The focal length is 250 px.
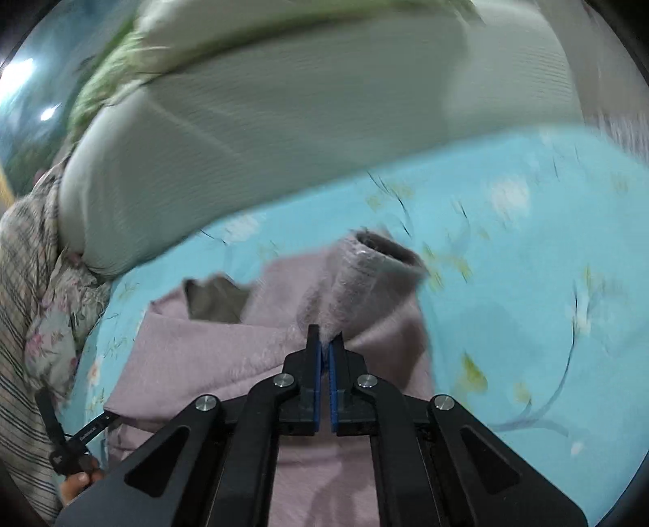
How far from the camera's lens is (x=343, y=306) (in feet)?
0.345

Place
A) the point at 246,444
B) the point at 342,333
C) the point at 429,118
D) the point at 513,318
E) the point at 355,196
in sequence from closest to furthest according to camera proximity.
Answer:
the point at 246,444 < the point at 342,333 < the point at 513,318 < the point at 355,196 < the point at 429,118

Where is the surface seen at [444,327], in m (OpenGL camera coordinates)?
(0.087, -0.043, -0.159)

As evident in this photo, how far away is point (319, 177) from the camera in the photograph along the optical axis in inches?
14.21

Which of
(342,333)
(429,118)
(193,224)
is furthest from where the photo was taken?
(193,224)

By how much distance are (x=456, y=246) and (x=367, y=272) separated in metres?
0.140

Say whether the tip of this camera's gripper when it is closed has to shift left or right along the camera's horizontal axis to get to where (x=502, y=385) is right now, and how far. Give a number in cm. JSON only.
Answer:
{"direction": "right", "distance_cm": 11.3}

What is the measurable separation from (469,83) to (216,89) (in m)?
0.450

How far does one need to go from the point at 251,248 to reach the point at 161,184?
26.6 centimetres

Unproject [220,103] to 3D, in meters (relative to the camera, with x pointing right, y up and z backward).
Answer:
(-0.169, 0.271, -0.321)

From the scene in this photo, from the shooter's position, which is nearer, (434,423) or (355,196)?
(434,423)

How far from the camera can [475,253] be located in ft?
0.596

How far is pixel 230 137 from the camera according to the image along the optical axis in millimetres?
359

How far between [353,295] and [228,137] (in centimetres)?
38.5

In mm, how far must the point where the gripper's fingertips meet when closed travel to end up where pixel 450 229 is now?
157

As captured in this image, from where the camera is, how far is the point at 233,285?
28.2 cm

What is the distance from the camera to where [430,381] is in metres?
0.136

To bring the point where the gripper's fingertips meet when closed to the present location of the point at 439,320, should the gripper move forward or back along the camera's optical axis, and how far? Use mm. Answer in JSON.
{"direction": "forward", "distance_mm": 34}

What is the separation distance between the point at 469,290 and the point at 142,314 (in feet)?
1.471

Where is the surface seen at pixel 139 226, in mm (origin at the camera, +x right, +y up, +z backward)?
(-411, 91, -443)

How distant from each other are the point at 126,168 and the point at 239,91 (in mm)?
273

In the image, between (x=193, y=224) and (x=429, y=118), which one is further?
(x=193, y=224)

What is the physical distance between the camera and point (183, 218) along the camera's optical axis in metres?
0.442

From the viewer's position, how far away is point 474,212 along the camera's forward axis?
0.205 m

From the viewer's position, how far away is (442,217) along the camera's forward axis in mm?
219

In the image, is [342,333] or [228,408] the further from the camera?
[342,333]

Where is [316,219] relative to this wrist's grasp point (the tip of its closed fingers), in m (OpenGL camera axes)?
(-0.008, 0.095, -0.174)
